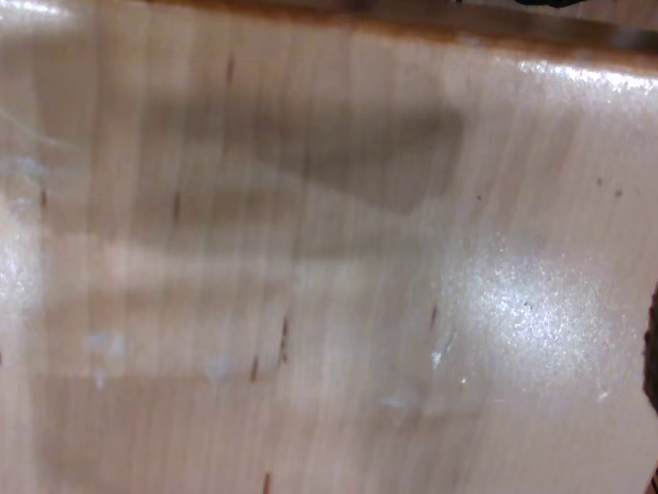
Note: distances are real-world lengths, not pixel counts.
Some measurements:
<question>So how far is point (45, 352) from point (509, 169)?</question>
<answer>approx. 8.5 cm</answer>
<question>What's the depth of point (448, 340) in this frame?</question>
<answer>approx. 12.7 cm</answer>
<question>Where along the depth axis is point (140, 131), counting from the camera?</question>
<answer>approx. 10.1 cm</answer>
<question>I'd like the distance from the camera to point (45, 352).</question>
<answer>approx. 11.7 cm</answer>
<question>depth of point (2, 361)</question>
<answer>approx. 11.7 cm</answer>
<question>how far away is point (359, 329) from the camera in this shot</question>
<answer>approx. 12.3 cm</answer>
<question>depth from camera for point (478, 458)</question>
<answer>approx. 14.1 cm</answer>
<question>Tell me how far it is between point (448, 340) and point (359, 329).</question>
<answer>approx. 1.7 cm</answer>
